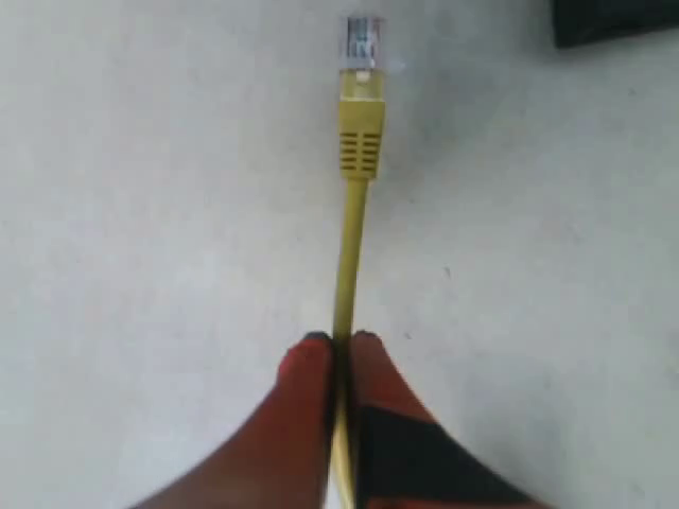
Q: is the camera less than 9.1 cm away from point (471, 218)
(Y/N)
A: N
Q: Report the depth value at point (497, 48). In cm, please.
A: 15.6 cm
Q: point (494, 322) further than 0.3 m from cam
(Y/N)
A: N
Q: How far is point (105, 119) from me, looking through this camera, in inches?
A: 6.5 in
